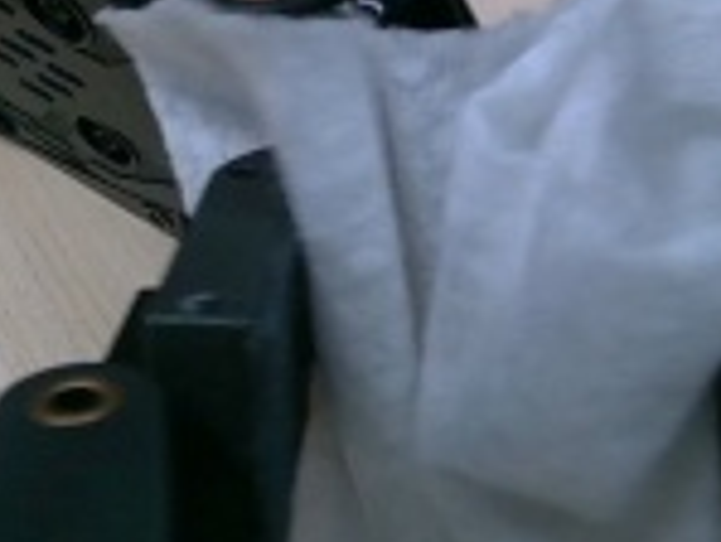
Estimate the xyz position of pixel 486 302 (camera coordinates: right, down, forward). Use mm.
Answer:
(10, 2, 85)

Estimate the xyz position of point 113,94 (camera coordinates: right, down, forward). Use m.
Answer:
(-0.028, -0.020, 0.116)

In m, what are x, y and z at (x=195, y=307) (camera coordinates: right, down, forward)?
(-0.011, 0.002, 0.073)

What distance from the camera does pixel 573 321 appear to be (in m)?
0.082

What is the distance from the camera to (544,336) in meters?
0.083

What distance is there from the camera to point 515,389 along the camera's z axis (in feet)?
0.276

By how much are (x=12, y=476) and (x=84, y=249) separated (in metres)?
0.093

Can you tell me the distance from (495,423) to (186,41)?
4.3 centimetres

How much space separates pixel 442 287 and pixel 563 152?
0.048 feet

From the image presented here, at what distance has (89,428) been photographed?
6.6 cm

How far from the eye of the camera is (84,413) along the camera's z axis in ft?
0.224

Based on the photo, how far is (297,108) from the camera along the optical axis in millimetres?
88

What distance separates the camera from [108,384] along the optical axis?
7.0 cm

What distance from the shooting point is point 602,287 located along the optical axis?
80 millimetres

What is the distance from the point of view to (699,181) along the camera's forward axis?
8.0 cm

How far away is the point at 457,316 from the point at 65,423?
33 mm

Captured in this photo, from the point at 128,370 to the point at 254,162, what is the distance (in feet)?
0.098
